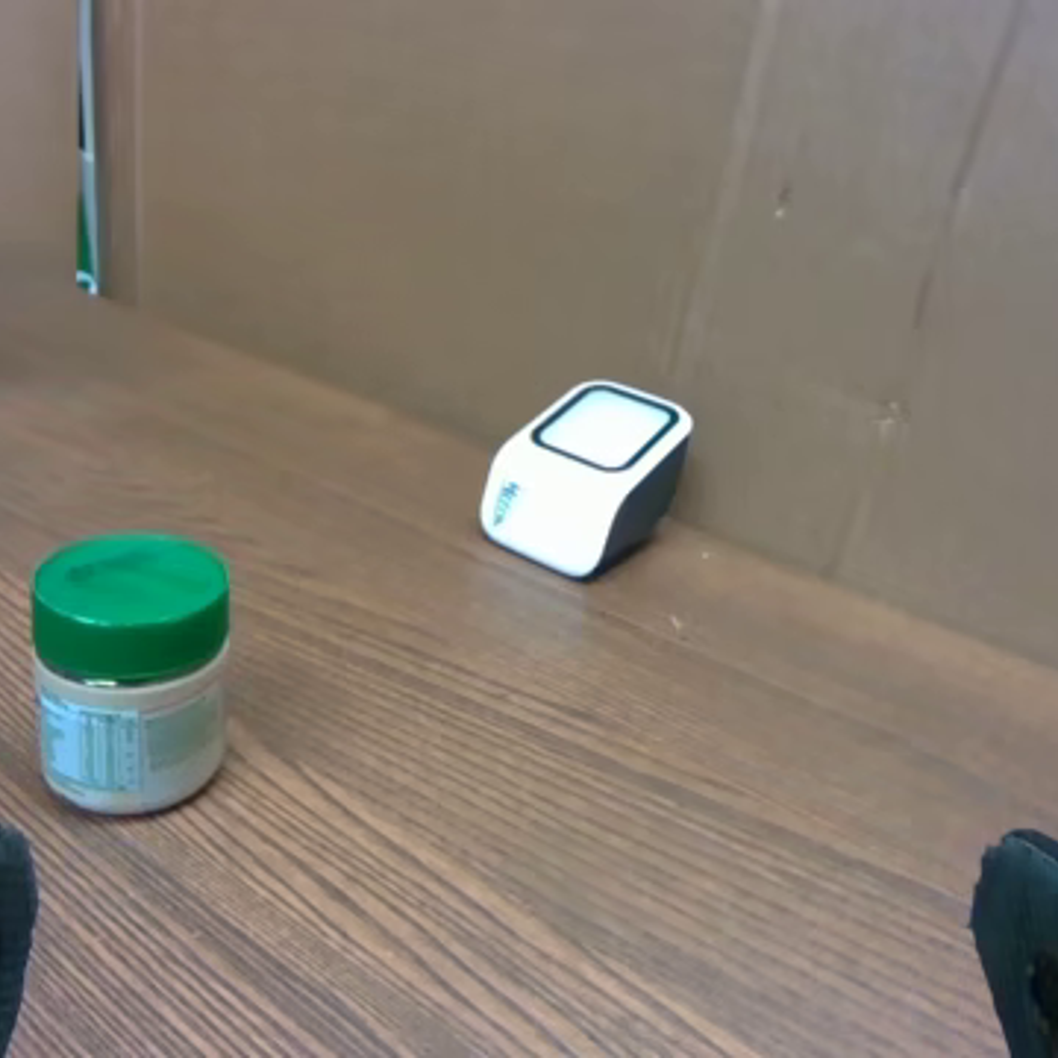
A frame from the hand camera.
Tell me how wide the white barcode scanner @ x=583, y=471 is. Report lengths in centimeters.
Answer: roughly 11.4 centimeters
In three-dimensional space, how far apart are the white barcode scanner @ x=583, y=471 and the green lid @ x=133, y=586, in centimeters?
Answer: roughly 29.8 centimeters
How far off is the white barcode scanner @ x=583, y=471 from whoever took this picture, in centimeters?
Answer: roughly 56.9 centimeters
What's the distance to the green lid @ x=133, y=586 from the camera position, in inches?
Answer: roughly 13.0 inches
